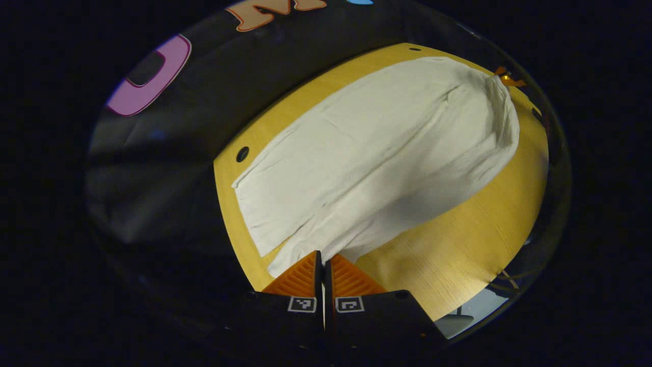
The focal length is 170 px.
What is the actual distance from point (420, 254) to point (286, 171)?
27.0 cm

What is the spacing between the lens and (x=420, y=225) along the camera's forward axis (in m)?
0.185

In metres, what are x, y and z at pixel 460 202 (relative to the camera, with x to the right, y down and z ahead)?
(0.187, 0.026, 0.169)

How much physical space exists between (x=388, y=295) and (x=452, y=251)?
168 mm

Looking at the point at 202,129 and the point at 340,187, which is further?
the point at 202,129

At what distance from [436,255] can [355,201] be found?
0.144 m

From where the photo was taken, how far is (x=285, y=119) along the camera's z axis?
36.4 cm

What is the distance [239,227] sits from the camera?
30.0 cm

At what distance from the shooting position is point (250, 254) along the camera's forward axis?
268mm

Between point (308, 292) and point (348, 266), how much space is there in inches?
1.68

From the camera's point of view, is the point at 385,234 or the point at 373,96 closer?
the point at 385,234

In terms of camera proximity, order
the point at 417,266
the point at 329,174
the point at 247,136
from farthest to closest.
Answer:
1. the point at 247,136
2. the point at 329,174
3. the point at 417,266

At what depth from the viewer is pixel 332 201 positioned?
23.4cm

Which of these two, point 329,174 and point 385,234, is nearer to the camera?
point 385,234

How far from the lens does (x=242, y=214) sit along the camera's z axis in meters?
0.305

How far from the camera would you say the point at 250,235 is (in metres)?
0.278

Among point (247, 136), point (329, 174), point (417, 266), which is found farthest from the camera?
point (247, 136)

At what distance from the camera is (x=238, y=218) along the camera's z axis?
1.009ft

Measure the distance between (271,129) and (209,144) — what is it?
0.717 feet

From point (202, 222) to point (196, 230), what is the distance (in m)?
0.038

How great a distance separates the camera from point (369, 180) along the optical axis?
0.727ft

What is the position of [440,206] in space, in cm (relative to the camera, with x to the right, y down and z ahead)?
(15.3, 3.1, 17.7)

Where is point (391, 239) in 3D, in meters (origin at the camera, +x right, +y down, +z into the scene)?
(0.088, 0.081, 0.195)
